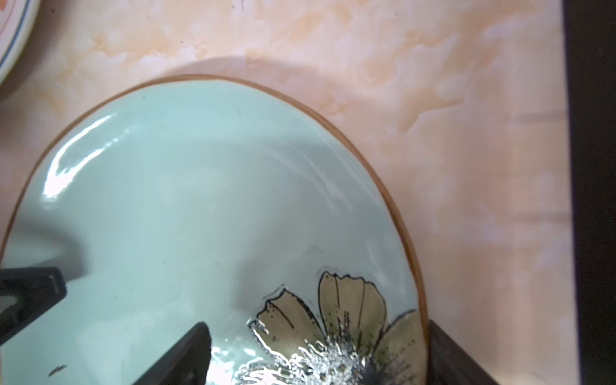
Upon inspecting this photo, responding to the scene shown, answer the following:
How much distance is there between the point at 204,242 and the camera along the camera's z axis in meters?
0.114

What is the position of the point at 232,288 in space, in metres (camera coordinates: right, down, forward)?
(-0.036, 0.043, 0.112)

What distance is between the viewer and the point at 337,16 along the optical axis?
0.114 meters

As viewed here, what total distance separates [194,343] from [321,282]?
0.170 ft

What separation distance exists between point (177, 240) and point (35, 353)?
10.3 cm

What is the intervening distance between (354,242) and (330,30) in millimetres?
93

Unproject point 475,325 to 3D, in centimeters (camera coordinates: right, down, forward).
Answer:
(7.3, 5.4, 10.0)

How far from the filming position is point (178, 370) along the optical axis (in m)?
0.071

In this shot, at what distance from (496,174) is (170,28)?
17.1 cm

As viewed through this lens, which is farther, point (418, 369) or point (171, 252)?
point (171, 252)

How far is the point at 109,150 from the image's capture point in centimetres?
11.7

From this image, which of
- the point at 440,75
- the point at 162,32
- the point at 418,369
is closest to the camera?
the point at 418,369

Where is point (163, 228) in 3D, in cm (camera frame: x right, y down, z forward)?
(-7.1, 1.7, 11.7)

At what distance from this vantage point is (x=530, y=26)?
0.328ft

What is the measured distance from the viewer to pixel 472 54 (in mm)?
104

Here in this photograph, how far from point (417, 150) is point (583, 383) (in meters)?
0.111

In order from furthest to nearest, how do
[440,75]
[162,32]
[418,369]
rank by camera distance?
[162,32]
[440,75]
[418,369]

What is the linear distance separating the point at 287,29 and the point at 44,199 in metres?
0.145

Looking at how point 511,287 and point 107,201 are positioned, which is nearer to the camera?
point 511,287

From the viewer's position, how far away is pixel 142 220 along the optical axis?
118mm

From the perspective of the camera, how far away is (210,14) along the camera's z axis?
0.125 meters

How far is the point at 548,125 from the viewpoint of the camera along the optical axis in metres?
0.098
